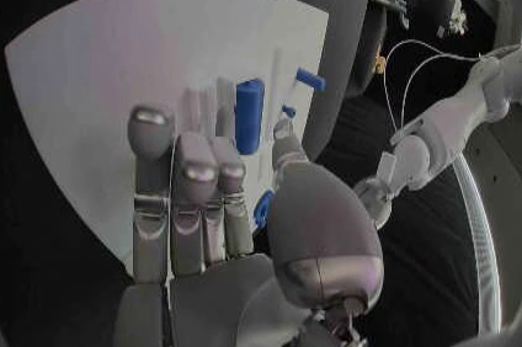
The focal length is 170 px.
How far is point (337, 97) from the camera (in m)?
0.54
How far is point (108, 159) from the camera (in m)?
0.09
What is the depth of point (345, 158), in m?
1.27
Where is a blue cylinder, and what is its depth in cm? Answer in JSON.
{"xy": [250, 94], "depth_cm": 13.3}
